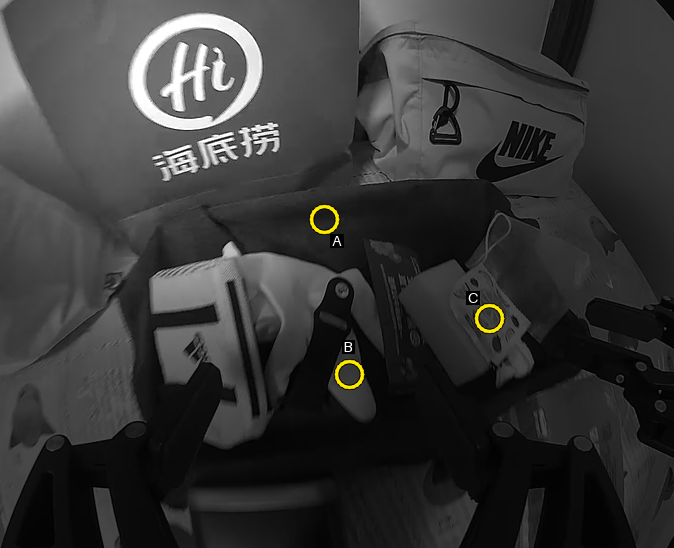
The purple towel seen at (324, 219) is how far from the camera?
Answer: 0.270 meters
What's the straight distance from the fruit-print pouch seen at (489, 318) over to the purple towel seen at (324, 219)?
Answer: 0.161 meters
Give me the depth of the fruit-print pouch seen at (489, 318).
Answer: 0.197 meters
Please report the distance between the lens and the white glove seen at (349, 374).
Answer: 0.184 meters
